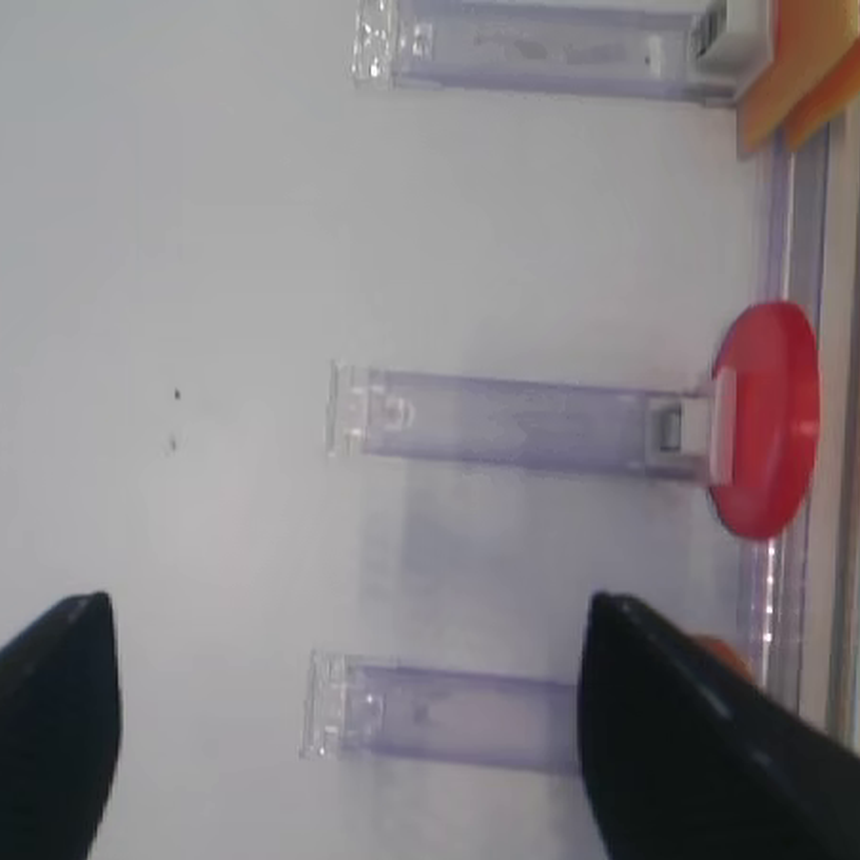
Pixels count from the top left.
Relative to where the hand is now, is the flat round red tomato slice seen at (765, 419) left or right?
right
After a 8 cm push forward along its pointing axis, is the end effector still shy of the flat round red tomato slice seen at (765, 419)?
yes
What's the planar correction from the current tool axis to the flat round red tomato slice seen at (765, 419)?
right 13.8 cm and down 4.2 cm
